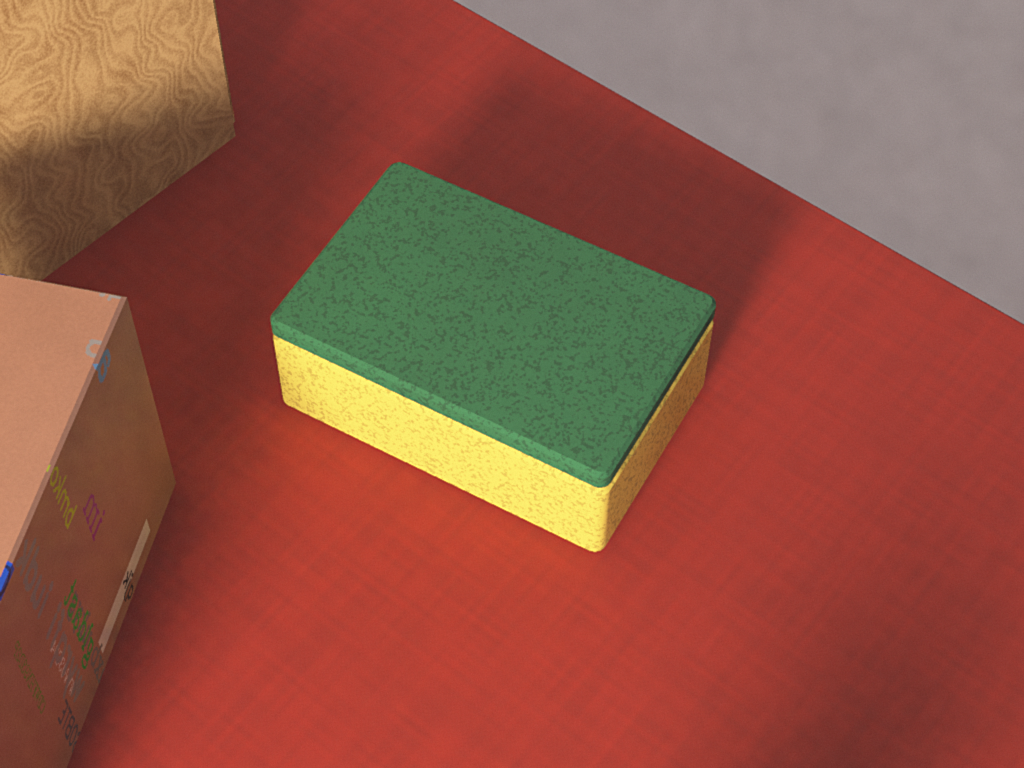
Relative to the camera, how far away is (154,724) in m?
0.409

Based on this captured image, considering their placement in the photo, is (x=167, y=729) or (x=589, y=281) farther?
(x=589, y=281)

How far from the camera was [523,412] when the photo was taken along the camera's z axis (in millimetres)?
415

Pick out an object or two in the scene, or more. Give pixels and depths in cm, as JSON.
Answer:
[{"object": "sponge", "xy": [494, 352], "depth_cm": 42.4}]

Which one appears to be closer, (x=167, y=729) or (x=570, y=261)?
(x=167, y=729)

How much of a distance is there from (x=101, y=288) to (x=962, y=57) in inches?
22.21

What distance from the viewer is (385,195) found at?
45.0cm

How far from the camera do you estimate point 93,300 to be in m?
0.383

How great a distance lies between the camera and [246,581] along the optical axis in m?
0.429

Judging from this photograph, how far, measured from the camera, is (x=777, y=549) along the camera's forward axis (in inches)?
17.12

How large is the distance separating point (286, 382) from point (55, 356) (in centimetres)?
8.1

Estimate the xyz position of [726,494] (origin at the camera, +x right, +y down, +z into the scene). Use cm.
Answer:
(5.0, 2.6, 44.3)

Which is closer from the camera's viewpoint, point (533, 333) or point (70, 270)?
point (533, 333)

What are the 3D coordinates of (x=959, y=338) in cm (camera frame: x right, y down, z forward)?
(11.2, -1.1, 47.0)

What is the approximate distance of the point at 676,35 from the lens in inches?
41.19

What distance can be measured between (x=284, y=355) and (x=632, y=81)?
27.36 inches

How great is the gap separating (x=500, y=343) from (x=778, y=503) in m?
0.077

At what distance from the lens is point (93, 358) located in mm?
375
